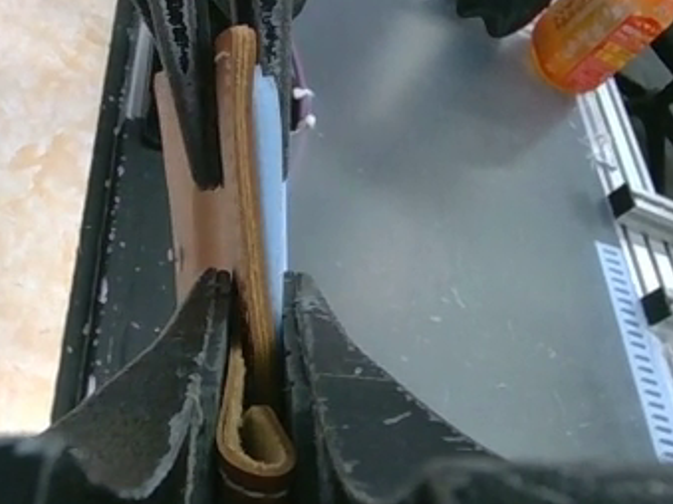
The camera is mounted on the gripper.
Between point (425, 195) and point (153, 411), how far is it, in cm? 66.0
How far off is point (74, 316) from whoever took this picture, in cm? 49.4
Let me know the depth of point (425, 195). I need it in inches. 29.1
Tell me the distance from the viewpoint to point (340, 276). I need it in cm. 62.8
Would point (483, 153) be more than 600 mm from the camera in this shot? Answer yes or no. Yes.
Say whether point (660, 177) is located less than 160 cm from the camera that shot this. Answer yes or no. No.
